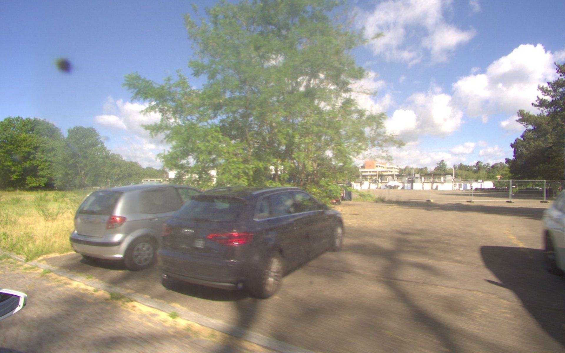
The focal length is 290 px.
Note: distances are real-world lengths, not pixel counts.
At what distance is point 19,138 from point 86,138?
18.7m

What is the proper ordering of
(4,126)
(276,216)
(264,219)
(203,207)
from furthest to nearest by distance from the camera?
(4,126)
(203,207)
(276,216)
(264,219)

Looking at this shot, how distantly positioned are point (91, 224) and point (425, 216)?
10928 millimetres

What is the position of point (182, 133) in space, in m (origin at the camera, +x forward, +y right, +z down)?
(8.93, -3.12, -1.44)

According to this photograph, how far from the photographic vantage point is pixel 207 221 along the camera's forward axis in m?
3.69

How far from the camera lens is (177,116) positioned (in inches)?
405

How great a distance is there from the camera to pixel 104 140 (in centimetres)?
5404

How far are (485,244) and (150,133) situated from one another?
8.93 metres

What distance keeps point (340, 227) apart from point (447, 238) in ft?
10.4

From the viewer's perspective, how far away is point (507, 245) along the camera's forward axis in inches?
259

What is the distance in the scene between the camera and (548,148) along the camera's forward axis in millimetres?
33897

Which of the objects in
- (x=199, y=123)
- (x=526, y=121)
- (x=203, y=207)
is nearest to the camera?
(x=203, y=207)

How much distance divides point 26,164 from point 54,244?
66.7 metres

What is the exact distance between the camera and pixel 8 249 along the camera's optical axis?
262 inches

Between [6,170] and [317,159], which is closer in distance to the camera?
[317,159]

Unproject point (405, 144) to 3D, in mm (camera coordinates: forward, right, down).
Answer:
(13593, 5797, -1705)

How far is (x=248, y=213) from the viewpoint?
3824 mm

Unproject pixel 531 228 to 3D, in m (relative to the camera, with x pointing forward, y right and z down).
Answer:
(8.50, 7.30, 1.32)

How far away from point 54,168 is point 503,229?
68680 millimetres

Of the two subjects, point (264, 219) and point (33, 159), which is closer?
point (264, 219)

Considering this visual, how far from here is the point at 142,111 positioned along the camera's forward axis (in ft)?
30.4

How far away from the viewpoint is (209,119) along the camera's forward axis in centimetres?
963

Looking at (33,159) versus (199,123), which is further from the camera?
(33,159)
